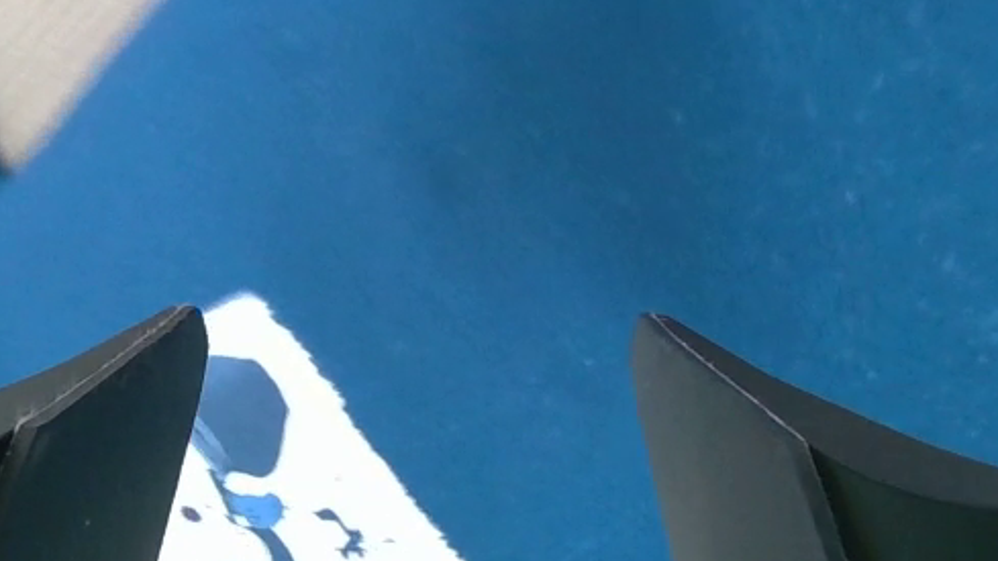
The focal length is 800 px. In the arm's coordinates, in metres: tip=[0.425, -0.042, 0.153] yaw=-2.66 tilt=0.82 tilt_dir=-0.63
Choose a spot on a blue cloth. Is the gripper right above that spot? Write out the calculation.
Blue cloth: at (562, 41)
Going straight down, the gripper lands at: (587, 236)
Error right in the picture ≈ -0.010 m
Error up in the picture ≈ 0.063 m
Picture right, in the arm's axes = (cos(yaw), sin(yaw)) = (cos(-2.66), sin(-2.66)) = (-0.886, -0.463)
Picture up, in the arm's axes = (-sin(yaw), cos(yaw)) = (0.463, -0.886)
Move = error right × picture right + error up × picture up = -0.010 × (-0.886, -0.463) + 0.063 × (0.463, -0.886) = (0.038, -0.051) m
Goal = tip + move = (0.425, -0.042) + (0.038, -0.051) = (0.463, -0.093) m
Length of the move = √(0.038² + (-0.051)²) = 0.064 m
Lined up (within 0.02 m)? 0.064 ≥ 0.02, so no
